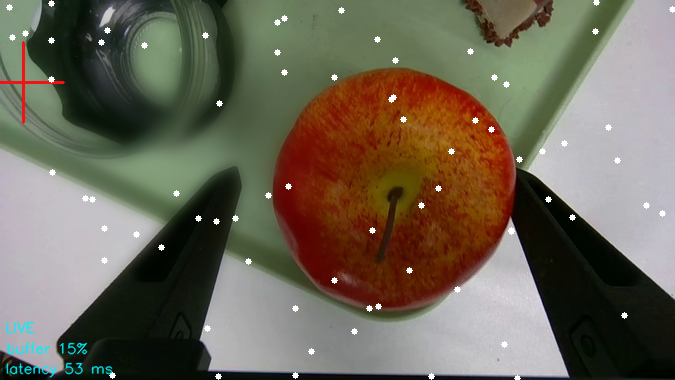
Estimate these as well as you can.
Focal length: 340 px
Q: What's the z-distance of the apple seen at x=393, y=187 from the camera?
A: 9.5 cm.
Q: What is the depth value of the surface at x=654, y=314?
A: 7.0 cm.
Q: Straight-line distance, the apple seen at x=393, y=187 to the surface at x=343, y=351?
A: 12.5 cm.
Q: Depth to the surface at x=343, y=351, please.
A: 18.5 cm.
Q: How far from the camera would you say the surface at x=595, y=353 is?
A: 7.7 cm.
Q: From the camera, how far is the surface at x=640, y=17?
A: 14.0 cm.
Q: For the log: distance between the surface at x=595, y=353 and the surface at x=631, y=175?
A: 11.5 cm.
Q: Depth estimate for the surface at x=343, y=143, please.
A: 9.4 cm.
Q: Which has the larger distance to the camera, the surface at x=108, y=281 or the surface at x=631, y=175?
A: The surface at x=108, y=281.
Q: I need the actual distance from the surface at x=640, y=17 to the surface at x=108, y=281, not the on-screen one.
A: 28.3 cm.
